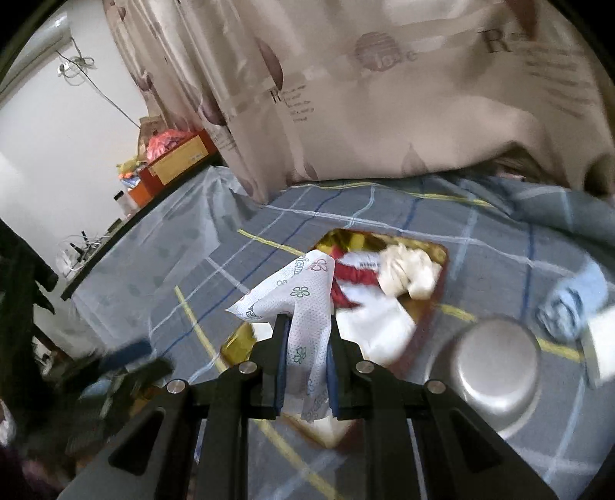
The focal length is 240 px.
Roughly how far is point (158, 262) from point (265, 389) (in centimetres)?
97.8

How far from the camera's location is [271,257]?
44.9cm

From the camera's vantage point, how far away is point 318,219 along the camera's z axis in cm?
47.9

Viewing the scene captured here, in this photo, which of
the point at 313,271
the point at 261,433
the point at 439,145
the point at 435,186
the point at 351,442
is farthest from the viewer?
the point at 435,186

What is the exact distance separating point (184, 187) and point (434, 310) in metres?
0.962

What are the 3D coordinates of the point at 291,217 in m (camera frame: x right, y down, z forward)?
(-0.036, -0.099, 0.537)

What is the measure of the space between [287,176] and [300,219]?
10.92 inches

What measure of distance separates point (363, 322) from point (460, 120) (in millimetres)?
336

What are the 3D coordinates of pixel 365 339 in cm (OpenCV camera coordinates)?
(5.6, 7.4, 21.4)

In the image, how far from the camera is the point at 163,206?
81.0cm

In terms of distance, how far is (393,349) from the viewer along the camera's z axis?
20.0 centimetres

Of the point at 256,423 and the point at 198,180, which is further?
the point at 198,180

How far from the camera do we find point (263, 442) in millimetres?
190

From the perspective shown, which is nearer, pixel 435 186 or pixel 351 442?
pixel 351 442

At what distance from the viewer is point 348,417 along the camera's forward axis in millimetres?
62

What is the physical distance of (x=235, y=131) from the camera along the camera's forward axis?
0.575 meters

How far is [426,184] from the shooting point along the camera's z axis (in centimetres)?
37.3

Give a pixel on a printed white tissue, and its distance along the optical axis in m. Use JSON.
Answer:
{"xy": [304, 304], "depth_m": 0.115}

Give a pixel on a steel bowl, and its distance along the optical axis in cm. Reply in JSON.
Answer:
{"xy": [496, 369], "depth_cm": 12.4}
